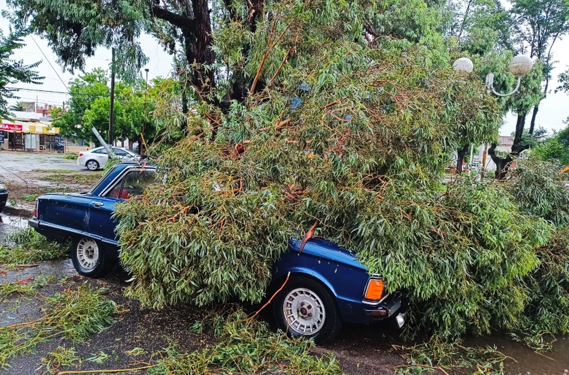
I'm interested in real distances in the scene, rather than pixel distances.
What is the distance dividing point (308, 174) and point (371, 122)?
896 mm

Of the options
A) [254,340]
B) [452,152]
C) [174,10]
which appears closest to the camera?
[254,340]

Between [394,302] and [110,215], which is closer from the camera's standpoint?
[394,302]

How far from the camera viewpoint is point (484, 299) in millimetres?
4078

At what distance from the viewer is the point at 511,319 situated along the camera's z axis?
13.8 ft

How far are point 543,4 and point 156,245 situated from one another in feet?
94.2

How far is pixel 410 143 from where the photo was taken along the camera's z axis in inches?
176

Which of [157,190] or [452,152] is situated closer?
[157,190]

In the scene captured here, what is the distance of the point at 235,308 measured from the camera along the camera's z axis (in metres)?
4.16

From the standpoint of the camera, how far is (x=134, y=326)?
4.04 meters

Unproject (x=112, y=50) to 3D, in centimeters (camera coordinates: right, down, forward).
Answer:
(-396, -316, 917)

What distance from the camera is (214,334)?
3902mm

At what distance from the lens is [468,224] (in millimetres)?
3914

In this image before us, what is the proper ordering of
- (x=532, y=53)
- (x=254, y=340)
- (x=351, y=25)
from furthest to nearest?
(x=532, y=53), (x=351, y=25), (x=254, y=340)

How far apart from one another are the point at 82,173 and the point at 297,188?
17.9 metres

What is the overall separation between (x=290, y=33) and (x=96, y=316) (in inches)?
188

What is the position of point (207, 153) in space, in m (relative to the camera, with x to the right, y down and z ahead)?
(-0.90, -0.40, 4.65)

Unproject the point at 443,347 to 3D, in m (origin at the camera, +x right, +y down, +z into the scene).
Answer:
(1.53, 1.53, 3.82)

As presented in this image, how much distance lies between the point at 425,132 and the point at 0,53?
10.1m

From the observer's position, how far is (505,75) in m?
16.2

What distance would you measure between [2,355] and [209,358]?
1719 millimetres

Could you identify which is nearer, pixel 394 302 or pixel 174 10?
pixel 394 302

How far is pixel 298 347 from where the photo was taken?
11.9 ft
